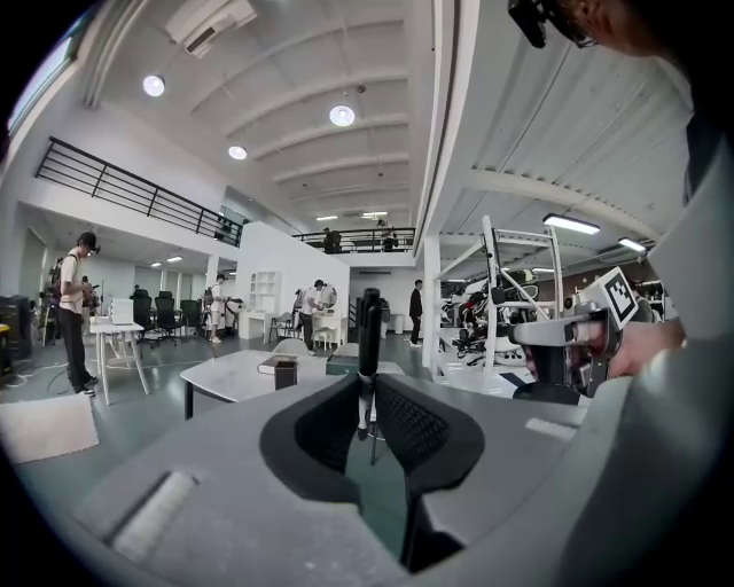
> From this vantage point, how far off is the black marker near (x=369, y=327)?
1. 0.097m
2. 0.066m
1. 0.097m
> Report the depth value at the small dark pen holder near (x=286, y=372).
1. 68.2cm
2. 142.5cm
1. 68.2cm
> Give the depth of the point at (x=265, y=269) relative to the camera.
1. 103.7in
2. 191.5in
2. 191.5in
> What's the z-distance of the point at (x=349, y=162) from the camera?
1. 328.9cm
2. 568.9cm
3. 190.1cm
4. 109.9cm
2. 568.9cm
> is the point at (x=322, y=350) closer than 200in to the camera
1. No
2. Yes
2. Yes
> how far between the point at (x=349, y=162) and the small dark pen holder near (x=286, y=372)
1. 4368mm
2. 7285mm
2. 7285mm
